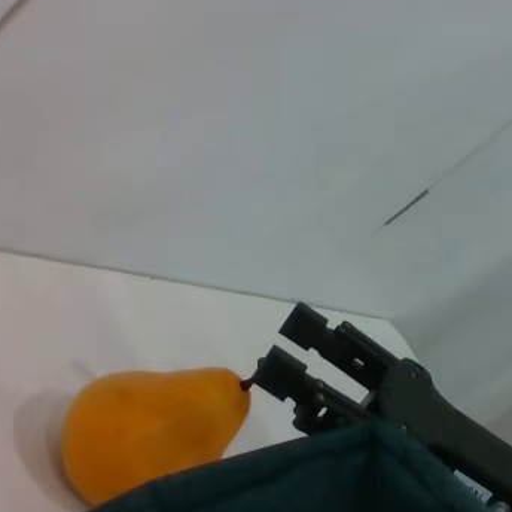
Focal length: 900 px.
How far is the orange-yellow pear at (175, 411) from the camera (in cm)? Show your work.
Actual size ≈ 8.2 cm
Endpoints: (62, 455), (241, 387)
Apparent size = √((241 − 62)² + (455 − 387)²) = 191 px
Depth = focal length × actual size ÷ apparent size = 900 × 8.2 ÷ 191 = 38.6 cm
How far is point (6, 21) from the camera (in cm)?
34.6
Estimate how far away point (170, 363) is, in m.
0.536
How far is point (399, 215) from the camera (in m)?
0.683
